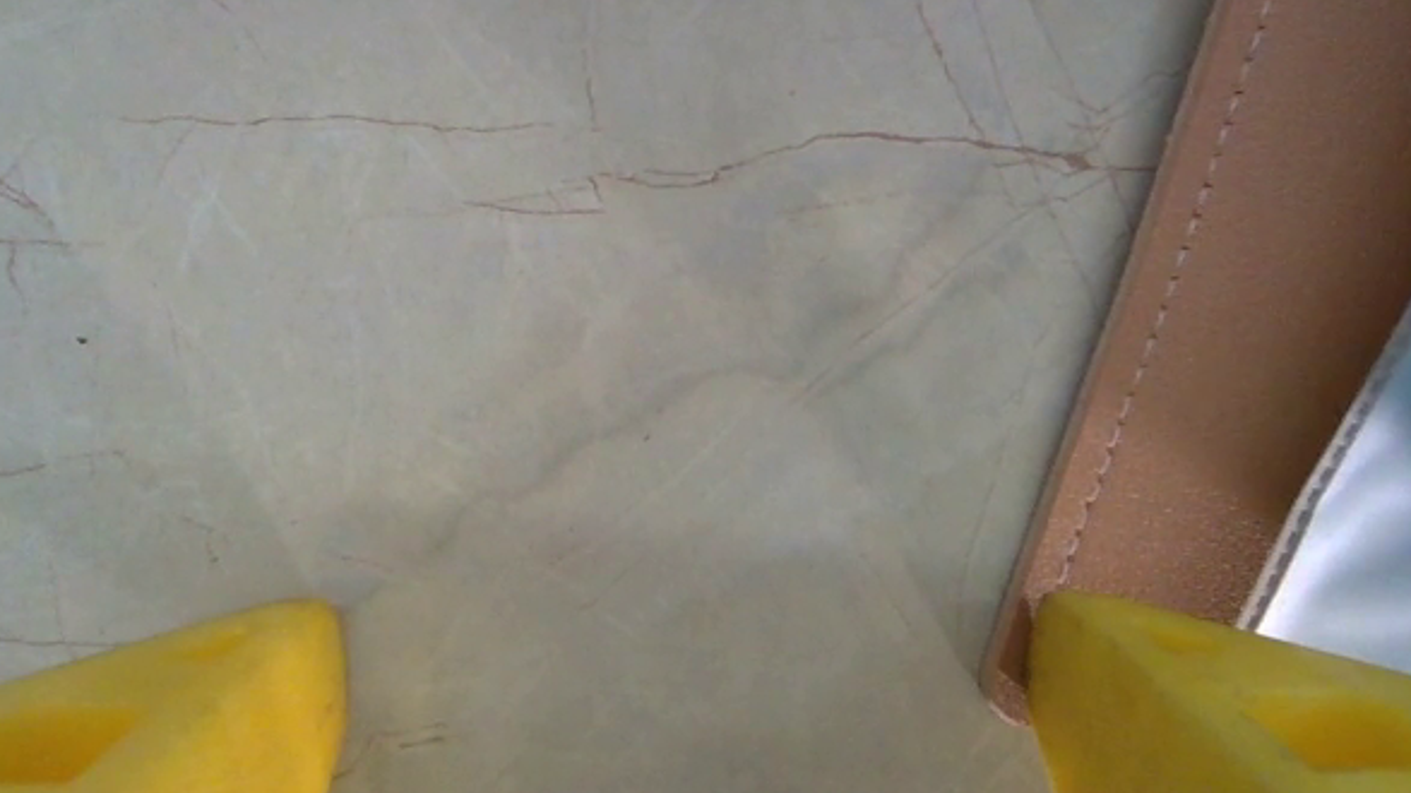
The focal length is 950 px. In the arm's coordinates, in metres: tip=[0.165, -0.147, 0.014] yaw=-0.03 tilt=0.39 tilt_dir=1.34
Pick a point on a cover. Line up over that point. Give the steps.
Cover: at (1234, 263)
Where the gripper would land: (685, 637)
Gap right in the picture ≈ 0.053 m
Gap up in the picture ≈ 0.038 m
Picture right, in the arm's axes = (cos(yaw), sin(yaw)) = (cos(-0.03), sin(-0.03)) = (1.000, -0.030)
Picture up, in the arm's axes = (-sin(yaw), cos(yaw)) = (0.030, 1.000)
Move = gap right * picture right + gap up * picture up = 0.053 * (1.000, -0.030) + 0.038 * (0.030, 1.000) = (0.054, 0.036) m
Target = tip + move = (0.165, -0.147) + (0.054, 0.036) = (0.219, -0.111) m
Distance to move = sqrt(0.054^2 + 0.036^2) = 0.065 m
Lined up to begin with (within 0.02 m)? 0.065 >= 0.02, so no
